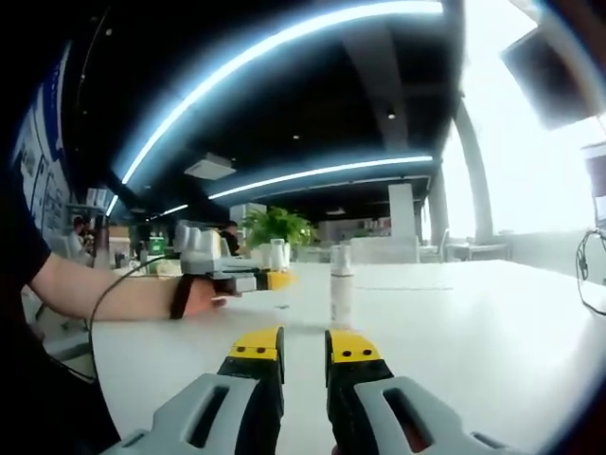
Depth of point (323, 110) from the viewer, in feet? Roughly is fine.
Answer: Around 8 ft.
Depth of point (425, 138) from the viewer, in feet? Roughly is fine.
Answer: Around 10 ft.
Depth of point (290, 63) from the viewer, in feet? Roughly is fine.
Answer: Around 5 ft.
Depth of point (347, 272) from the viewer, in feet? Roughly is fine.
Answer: Around 1 ft.
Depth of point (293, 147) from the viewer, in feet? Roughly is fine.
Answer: Around 11 ft.
